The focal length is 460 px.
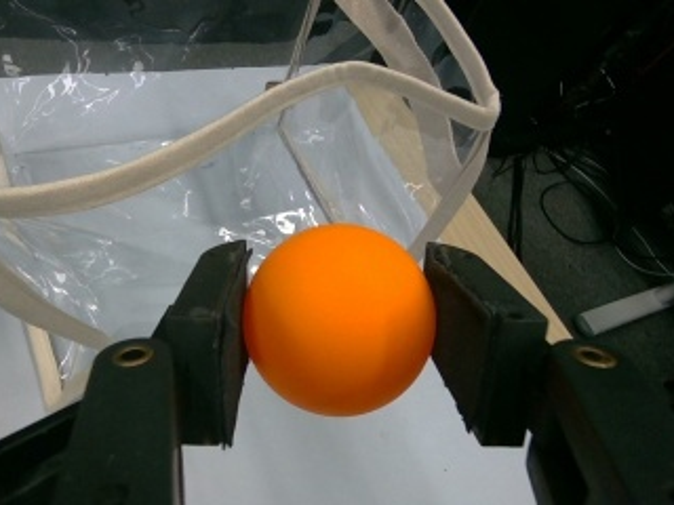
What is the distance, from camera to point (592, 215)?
1.65 m

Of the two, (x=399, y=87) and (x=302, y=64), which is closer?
(x=399, y=87)

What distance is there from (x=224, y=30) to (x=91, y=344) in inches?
12.12

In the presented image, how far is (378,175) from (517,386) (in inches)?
15.44

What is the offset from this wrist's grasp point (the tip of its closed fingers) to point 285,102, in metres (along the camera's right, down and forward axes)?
(-0.019, -0.064, 0.062)

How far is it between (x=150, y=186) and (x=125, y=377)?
8.3cm

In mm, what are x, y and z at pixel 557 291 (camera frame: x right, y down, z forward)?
(646, 115, 1409)

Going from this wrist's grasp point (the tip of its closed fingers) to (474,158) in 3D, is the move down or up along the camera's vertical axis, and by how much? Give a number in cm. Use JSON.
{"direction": "up", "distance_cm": 5.0}

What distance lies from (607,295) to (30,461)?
1.66 meters

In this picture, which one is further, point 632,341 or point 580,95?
point 580,95

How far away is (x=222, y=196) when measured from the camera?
378mm

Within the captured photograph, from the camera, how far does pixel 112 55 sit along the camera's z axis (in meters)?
0.35

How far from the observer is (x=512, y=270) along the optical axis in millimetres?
479

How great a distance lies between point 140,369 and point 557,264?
5.160 feet

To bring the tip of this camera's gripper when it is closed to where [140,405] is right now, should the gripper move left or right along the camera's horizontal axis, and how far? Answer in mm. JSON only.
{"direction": "left", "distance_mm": 24}

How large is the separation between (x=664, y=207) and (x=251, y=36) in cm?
147.4

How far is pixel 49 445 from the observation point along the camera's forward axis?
6.0 cm

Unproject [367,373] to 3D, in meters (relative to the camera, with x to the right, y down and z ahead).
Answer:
(0.005, 0.022, 0.084)

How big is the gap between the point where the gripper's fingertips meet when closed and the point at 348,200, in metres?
0.32

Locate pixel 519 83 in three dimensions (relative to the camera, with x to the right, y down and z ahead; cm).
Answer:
(55.8, -52.4, 145.8)

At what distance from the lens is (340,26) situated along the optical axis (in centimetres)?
39.9

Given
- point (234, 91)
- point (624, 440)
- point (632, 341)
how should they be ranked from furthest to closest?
1. point (632, 341)
2. point (234, 91)
3. point (624, 440)

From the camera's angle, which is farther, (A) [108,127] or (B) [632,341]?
(B) [632,341]

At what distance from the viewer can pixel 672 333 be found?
4.861ft

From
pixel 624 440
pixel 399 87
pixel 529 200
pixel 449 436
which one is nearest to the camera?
pixel 624 440

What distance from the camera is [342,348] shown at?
0.268 ft

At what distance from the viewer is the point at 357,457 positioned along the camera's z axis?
0.30 meters
